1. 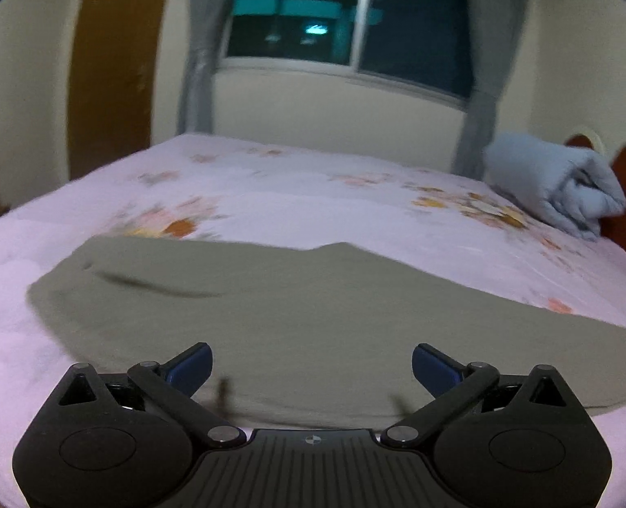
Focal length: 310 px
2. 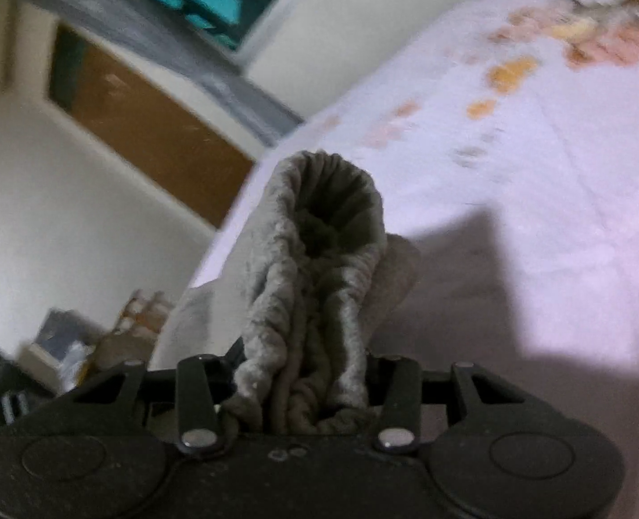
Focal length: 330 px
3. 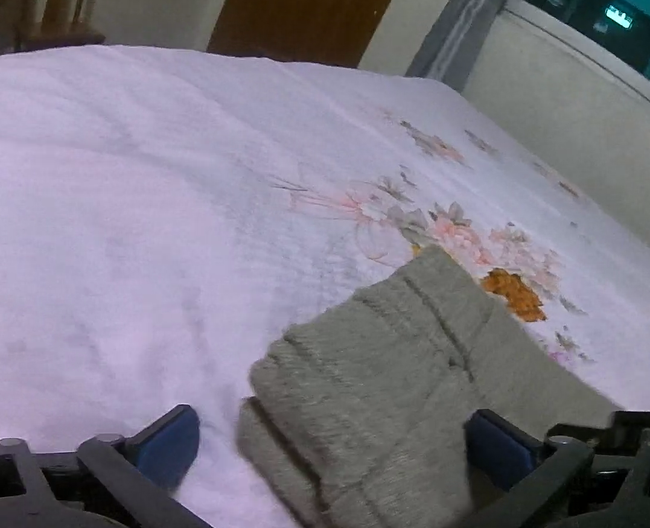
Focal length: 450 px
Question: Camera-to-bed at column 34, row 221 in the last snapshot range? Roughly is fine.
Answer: That's 0.16 m.

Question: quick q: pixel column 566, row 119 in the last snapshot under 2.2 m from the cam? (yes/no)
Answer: Yes.

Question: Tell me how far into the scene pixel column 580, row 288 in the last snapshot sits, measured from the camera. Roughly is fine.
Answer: The depth is 0.40 m.

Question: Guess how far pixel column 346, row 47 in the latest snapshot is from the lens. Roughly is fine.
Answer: Close to 1.73 m.

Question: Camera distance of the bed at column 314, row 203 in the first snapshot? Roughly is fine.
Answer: Close to 0.60 m.

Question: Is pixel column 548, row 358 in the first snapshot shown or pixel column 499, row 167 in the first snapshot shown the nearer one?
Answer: Pixel column 548, row 358 in the first snapshot shown is nearer.

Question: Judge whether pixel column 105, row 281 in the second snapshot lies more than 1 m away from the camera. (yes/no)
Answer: Yes.

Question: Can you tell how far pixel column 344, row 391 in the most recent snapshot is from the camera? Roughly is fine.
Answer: Its depth is about 0.13 m.

